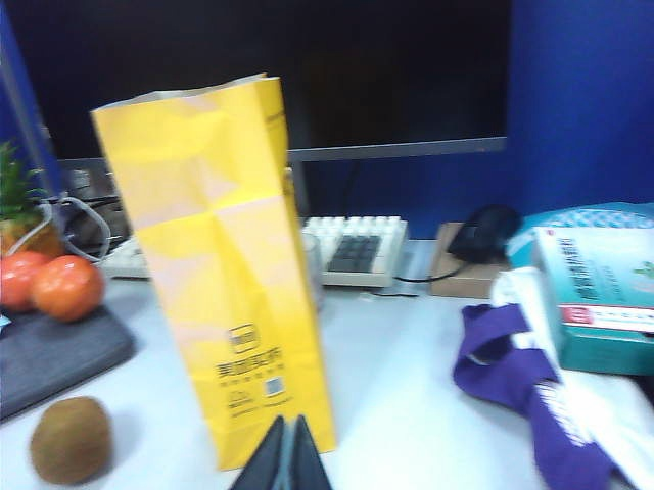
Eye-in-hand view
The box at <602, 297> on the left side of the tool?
No

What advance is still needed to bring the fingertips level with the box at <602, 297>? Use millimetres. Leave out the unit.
216

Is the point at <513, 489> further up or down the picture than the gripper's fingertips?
Down

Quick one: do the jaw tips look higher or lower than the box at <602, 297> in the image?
Lower

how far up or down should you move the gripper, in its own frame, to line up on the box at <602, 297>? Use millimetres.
down 133

